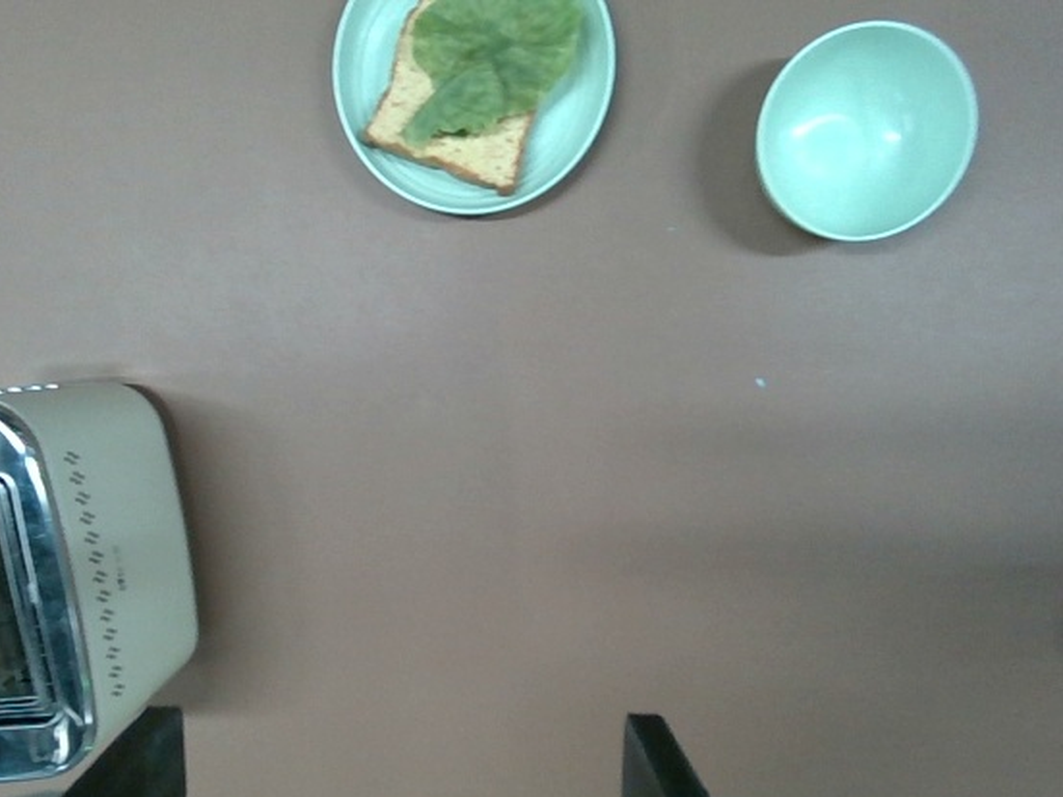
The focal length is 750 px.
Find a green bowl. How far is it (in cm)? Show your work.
Pixel: (867, 120)
Edges: (757, 131), (977, 131)
Size in the image = 977 − 757 = 220 px
True size ≈ 14.1 cm
Distance from the camera = focal length × true size ÷ size in the image = 750 × 14.1 ÷ 220 = 48.1 cm
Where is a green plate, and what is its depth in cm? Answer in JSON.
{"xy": [572, 114], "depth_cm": 53.6}
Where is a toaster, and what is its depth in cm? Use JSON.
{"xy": [41, 496], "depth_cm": 44.5}
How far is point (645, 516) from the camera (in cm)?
58.8
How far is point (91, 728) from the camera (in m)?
0.477
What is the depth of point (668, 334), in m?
0.563
